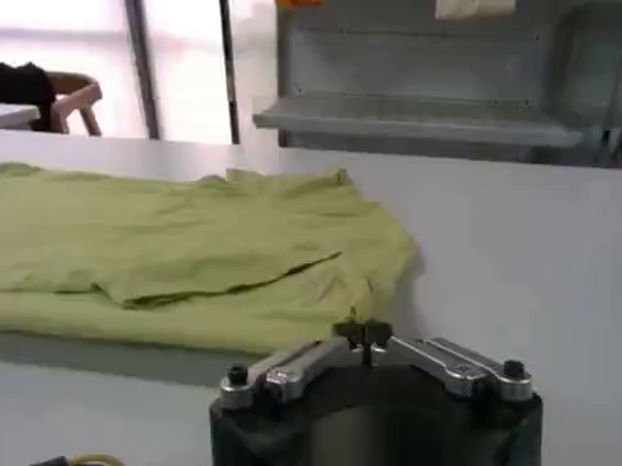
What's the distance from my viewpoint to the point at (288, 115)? about 1.22 m
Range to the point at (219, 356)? about 0.26 m
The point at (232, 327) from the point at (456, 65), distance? about 1.40 m
